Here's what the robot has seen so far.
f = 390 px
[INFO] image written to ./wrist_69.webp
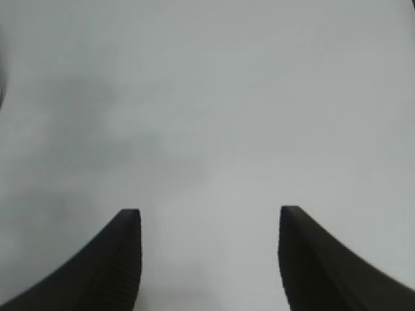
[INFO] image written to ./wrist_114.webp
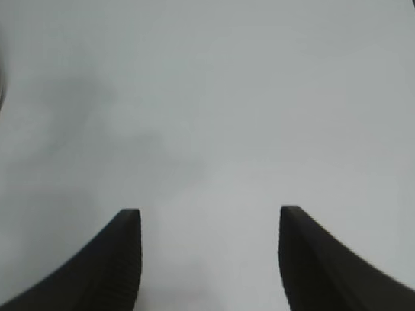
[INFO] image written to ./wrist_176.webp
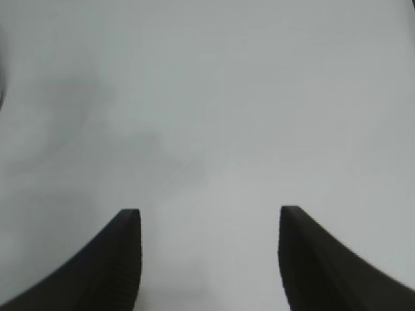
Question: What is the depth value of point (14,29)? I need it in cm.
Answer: 38.3

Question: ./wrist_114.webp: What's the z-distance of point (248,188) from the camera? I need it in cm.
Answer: 31.1

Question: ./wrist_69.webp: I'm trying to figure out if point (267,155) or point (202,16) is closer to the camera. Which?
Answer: point (267,155)

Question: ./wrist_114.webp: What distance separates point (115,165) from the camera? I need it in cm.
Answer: 31.6

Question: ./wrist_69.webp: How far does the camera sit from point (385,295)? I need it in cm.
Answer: 7.3

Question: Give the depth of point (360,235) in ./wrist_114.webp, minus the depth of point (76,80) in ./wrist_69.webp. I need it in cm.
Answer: -5.8

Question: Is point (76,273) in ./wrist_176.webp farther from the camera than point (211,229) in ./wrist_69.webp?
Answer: No

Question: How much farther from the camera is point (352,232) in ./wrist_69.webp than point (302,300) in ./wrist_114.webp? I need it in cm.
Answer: 19.6

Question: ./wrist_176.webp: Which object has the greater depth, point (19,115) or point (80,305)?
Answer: point (19,115)

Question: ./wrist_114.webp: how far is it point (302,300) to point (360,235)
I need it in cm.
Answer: 21.6

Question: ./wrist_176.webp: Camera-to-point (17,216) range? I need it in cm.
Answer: 29.4

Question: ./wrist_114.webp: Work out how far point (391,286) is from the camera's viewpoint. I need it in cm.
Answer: 7.7

